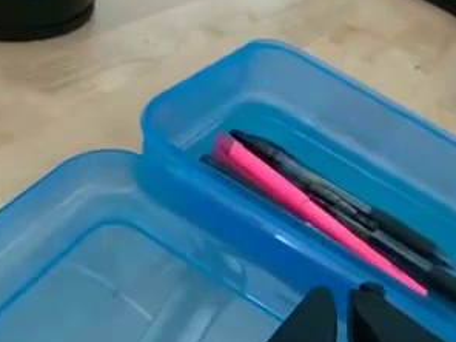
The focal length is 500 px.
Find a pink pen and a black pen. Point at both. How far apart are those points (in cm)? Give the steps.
Pink pen: pixel (231, 154), depth ≈ 27.4 cm
Black pen: pixel (372, 217), depth ≈ 27.3 cm
Difference in the image plane ≈ 8.4 cm
Depth difference = 27.4 - 27.3 = 0.1 cm
Distance = √(difference in the image plane² + depth difference²) = √(8.4² + 0.1²) = 8.4 cm
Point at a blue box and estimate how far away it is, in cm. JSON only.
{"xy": [108, 299], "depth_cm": 20.3}
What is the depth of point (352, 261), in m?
0.214
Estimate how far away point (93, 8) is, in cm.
35.2
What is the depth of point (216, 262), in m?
0.227
